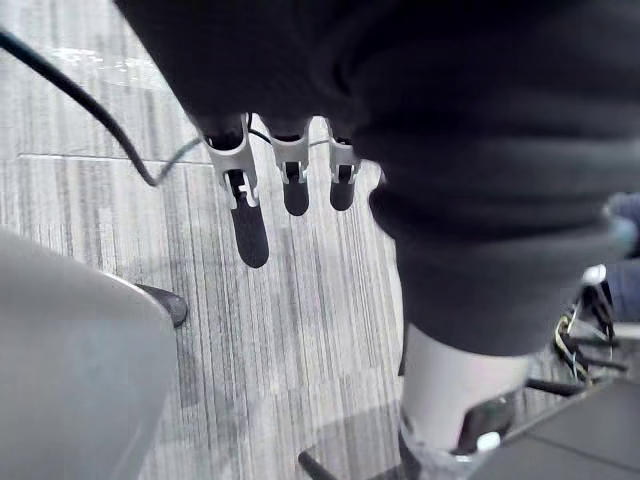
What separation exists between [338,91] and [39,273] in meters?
0.179

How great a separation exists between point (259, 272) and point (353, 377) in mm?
329

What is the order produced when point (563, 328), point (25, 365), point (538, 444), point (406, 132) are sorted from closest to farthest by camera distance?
point (406, 132)
point (25, 365)
point (538, 444)
point (563, 328)

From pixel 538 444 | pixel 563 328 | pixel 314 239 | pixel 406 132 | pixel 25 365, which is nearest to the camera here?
pixel 406 132

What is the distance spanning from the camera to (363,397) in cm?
70.9

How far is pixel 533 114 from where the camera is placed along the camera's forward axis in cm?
4.7

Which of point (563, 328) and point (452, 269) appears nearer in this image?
point (452, 269)

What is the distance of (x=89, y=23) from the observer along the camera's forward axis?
0.524m

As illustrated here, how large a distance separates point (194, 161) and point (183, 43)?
582mm

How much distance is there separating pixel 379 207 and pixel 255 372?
2.009 ft

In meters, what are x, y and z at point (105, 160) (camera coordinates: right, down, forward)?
(-0.387, -0.153, 0.524)

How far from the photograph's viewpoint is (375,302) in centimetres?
74.8

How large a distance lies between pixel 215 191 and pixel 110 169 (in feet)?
0.569

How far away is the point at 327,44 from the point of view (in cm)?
6.1

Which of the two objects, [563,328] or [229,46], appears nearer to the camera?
[229,46]

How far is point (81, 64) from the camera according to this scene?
1.698 feet

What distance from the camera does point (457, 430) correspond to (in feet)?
0.252

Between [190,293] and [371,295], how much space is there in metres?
0.408

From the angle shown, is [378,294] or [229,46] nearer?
[229,46]

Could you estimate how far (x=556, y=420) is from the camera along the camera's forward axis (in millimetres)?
522

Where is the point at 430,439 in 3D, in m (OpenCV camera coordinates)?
(0.027, 0.050, 0.079)

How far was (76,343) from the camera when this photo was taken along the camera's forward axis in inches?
6.46

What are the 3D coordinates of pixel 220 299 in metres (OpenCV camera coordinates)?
(-0.212, 0.099, 0.590)
